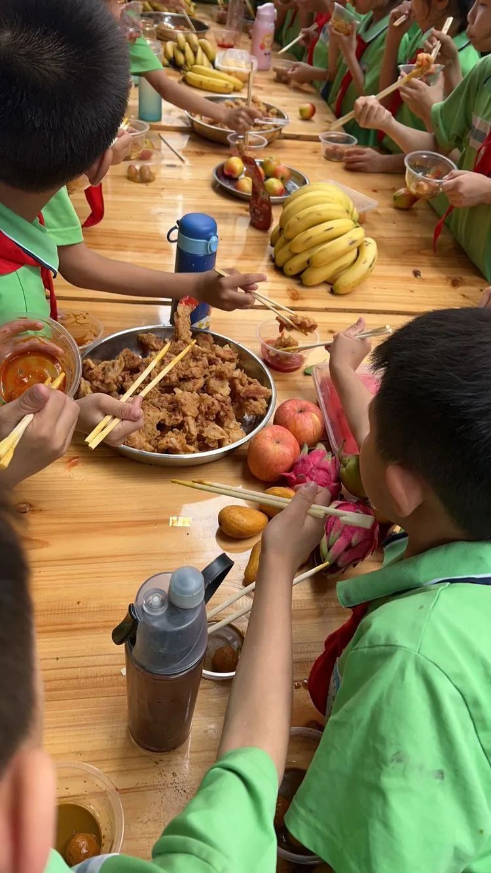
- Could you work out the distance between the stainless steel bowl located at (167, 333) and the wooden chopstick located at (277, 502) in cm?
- 39.5 cm
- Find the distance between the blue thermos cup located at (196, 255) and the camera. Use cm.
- 124.4 cm
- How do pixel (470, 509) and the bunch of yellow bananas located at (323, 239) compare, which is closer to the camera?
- pixel (470, 509)
